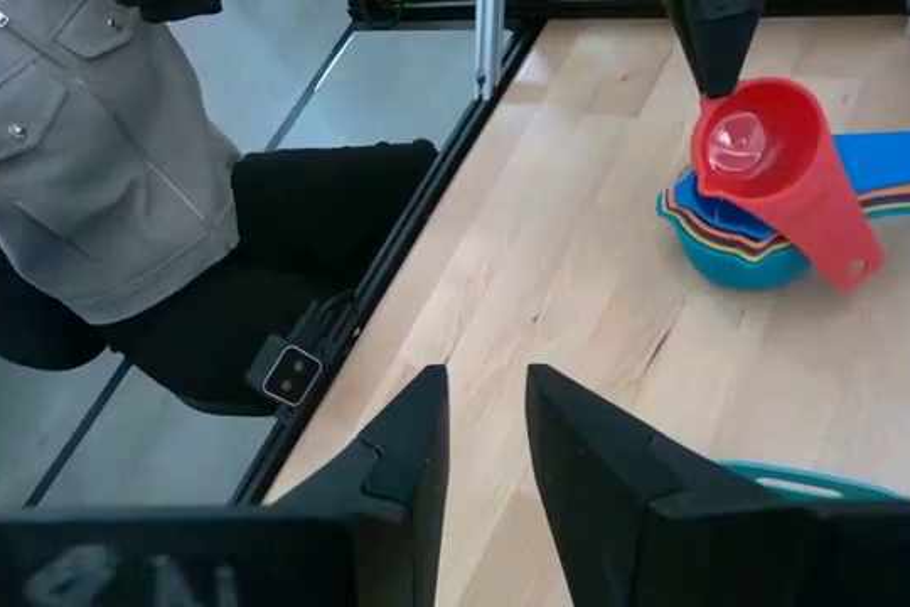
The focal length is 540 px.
(1) How much further along its pointing direction must the tool tip go to reach the level of the red measuring cup (mm)? Leave out the unit.
Solution: 188
(2) Does the teal basket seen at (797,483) sit on the left-hand side of the gripper in this picture? True or false?
Solution: False
(3) Where does the red measuring cup sit laterally compared with the fingertips (mm)? Leave out the unit. Positive means right.
Solution: 154
(4) From the fingertips, how far forward (along the gripper axis) is the teal basket (mm)? Leave out the unit.
Solution: 107
